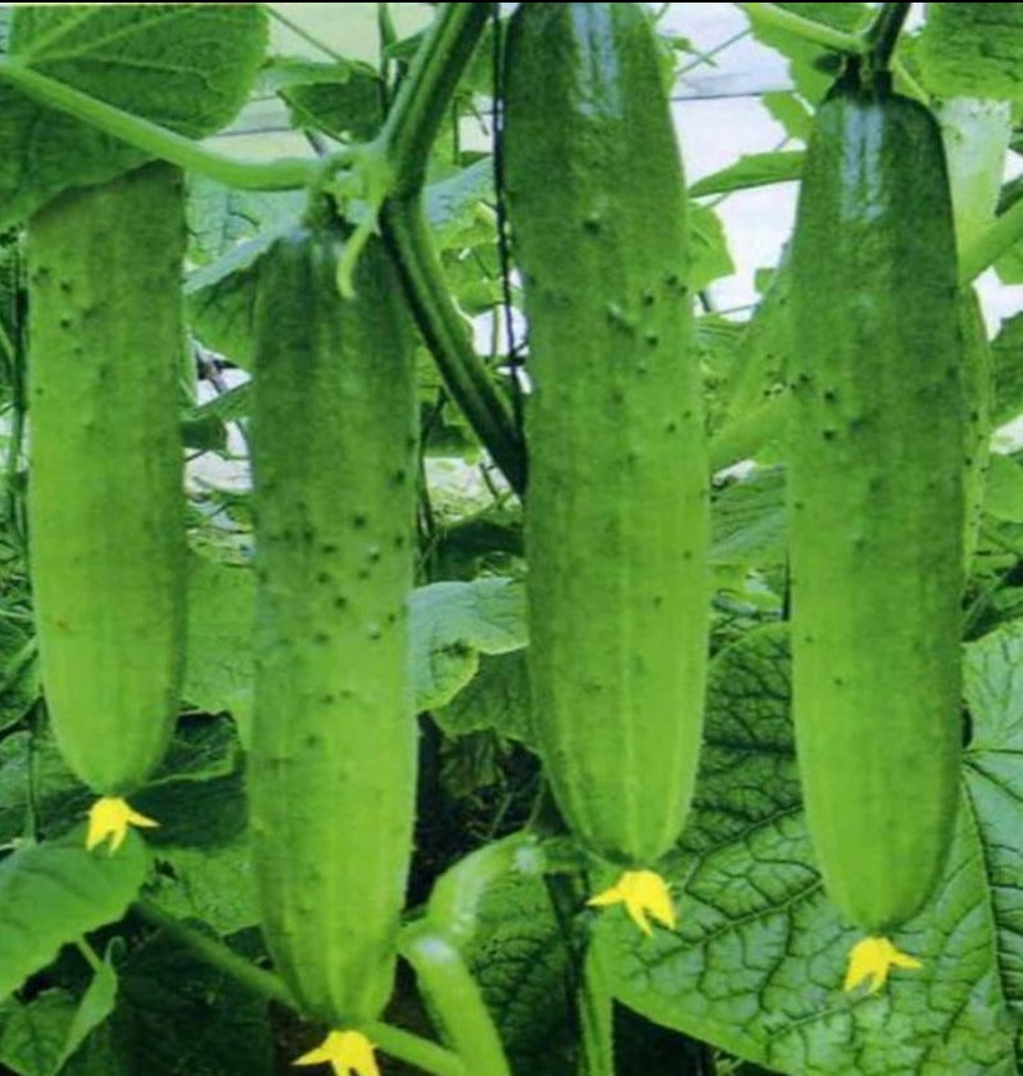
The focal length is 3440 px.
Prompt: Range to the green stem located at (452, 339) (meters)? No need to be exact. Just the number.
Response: 0.89

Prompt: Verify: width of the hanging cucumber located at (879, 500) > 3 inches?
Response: no

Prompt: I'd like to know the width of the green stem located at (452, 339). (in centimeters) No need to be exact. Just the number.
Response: 1

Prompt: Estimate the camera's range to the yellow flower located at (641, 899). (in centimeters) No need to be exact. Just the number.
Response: 84

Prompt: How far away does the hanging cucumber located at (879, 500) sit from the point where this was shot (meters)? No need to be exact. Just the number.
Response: 0.84

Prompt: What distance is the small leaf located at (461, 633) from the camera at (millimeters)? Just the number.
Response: 1179

